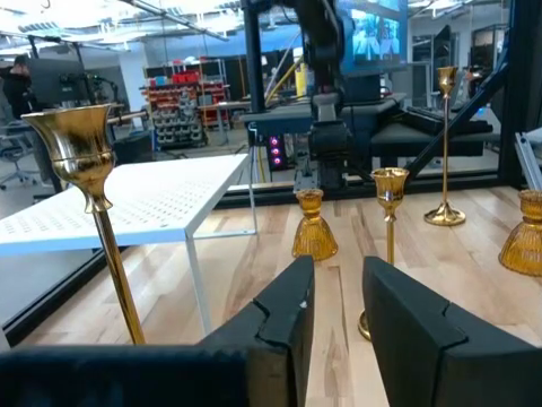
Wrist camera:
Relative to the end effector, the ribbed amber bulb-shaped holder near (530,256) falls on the right.
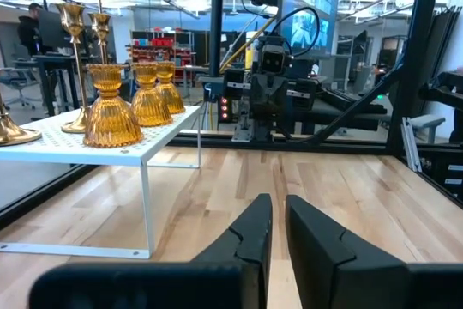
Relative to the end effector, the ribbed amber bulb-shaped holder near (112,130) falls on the left.
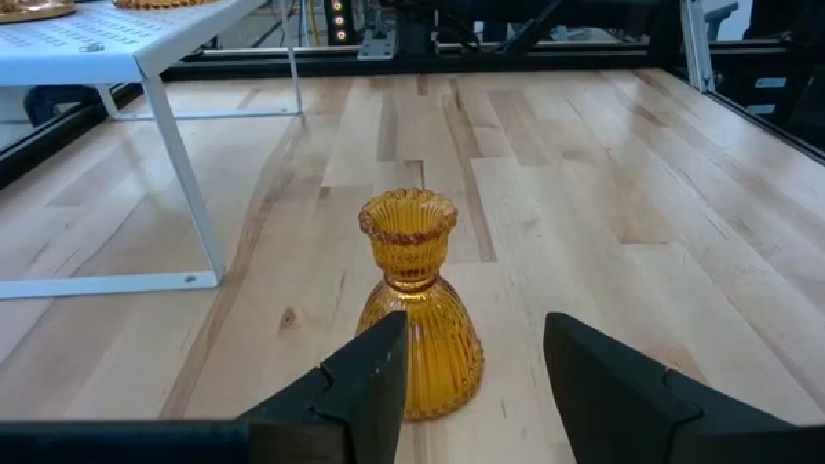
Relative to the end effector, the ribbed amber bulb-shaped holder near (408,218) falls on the left.
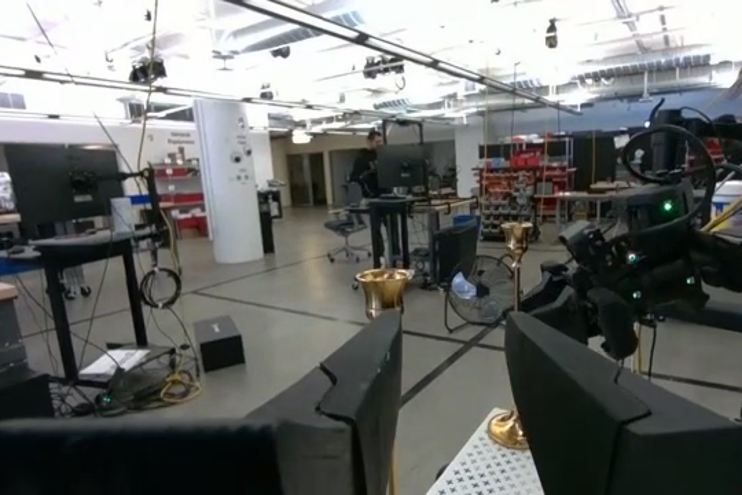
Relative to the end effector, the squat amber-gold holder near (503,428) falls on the right.
